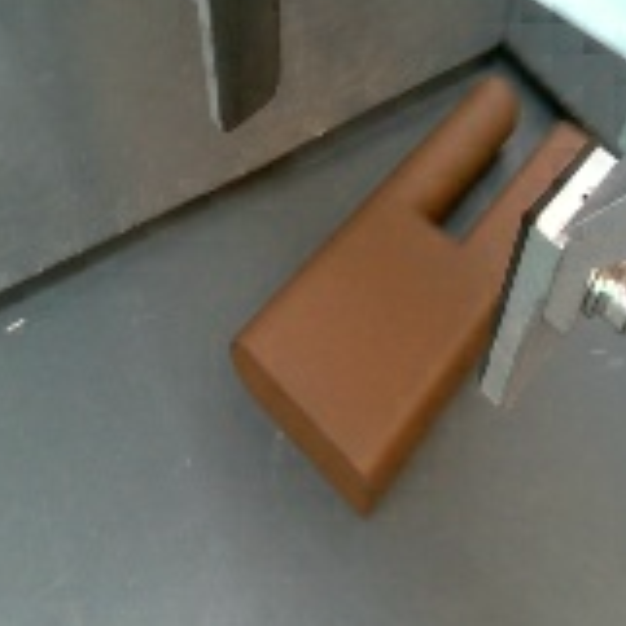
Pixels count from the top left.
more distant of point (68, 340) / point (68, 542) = Point (68, 340)
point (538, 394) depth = 21.7 cm
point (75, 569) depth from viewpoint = 18.8 cm
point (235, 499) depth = 19.9 cm
